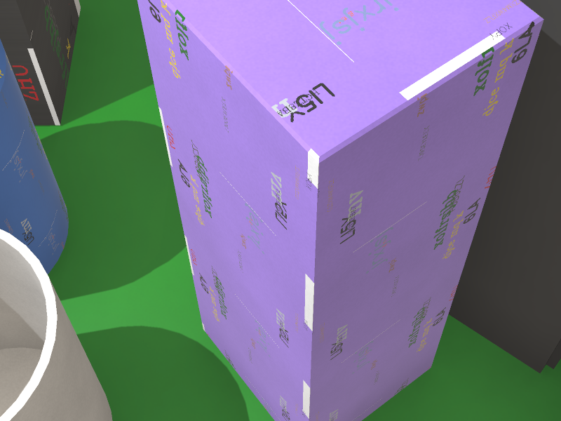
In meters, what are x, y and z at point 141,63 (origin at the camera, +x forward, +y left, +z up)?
(0.471, 0.072, 0.076)

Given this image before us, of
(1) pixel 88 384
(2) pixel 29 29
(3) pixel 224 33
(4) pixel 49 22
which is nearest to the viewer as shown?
(3) pixel 224 33

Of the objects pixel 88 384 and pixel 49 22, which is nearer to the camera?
pixel 88 384

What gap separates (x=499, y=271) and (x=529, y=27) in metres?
0.154

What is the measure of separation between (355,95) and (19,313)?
0.679ft

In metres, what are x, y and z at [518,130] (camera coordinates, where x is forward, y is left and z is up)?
(0.280, -0.073, 0.024)

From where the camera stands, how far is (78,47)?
1.565 ft

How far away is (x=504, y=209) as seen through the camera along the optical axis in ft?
1.027

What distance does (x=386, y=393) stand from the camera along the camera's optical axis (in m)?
0.361

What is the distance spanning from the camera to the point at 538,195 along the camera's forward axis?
0.970 feet

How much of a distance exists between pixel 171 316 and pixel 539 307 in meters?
0.153

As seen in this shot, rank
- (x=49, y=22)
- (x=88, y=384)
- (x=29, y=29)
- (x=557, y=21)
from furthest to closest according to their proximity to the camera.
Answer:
1. (x=49, y=22)
2. (x=29, y=29)
3. (x=88, y=384)
4. (x=557, y=21)

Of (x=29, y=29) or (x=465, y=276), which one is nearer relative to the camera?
(x=465, y=276)

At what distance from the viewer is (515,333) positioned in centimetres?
36.8

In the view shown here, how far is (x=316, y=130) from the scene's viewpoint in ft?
0.623

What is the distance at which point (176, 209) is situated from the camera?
1.387 ft

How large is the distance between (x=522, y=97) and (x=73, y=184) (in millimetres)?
235

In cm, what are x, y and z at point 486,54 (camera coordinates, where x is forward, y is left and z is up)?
(20.1, -4.5, 3.4)

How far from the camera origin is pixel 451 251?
0.285 metres

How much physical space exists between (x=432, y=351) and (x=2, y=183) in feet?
0.580

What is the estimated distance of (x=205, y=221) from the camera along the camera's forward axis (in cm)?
28.8

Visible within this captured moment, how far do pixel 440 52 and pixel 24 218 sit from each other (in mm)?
214

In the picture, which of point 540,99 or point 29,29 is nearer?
point 540,99
